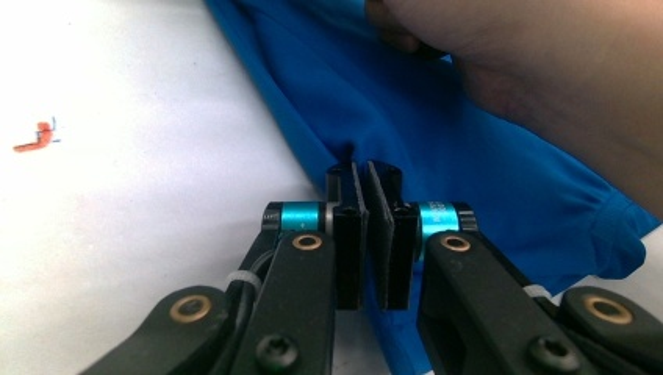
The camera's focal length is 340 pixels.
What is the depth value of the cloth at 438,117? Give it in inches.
6.0 in
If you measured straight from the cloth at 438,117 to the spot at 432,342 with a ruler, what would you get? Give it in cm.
10.4 cm
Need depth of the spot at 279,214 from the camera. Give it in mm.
85 mm
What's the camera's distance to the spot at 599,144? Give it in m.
0.114 m
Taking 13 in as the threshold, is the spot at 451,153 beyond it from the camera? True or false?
False
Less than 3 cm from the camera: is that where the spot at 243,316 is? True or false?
False
